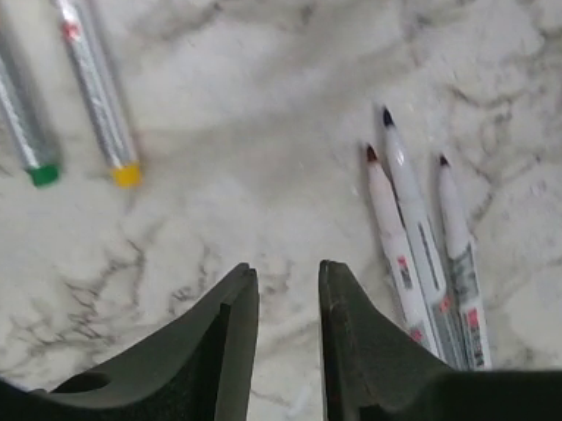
If a sideways scanning beam hits the white pen at (461, 245) after the yellow cap at (128, 176), is it travelling toward the right or left?
[a] right
[b] left
Answer: a
Which way would a fan aimed from the yellow cap at (128, 176) at the white pen at (461, 245) push the air, left or right as seen by the camera?
[a] left
[b] right
Answer: b
Scanning the photo bottom row first and moving up, which gets encountered later, the white pen at (461, 245) or the yellow cap at (128, 176)?
[a] the yellow cap
[b] the white pen
Answer: a
